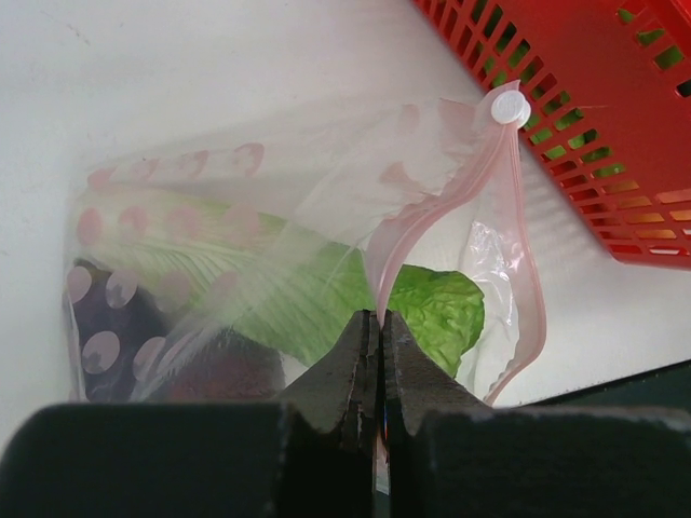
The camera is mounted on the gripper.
Question: Tell me the distance from the viewpoint to the spot at pixel (559, 394). In centimetres, please.
Answer: Looks like 39.5 cm.

Question: Tell me the distance from the viewpoint to the spot at pixel (572, 195). In centimetres, please.
Answer: Looks like 38.0 cm.

Question: Tell me the distance from the viewpoint to the spot at pixel (632, 53). In centimetres, please.
Answer: Looks like 22.5 cm.

Question: Tell me the distance from the viewpoint to the spot at pixel (160, 124). In centimetres, please.
Answer: Looks like 39.1 cm.

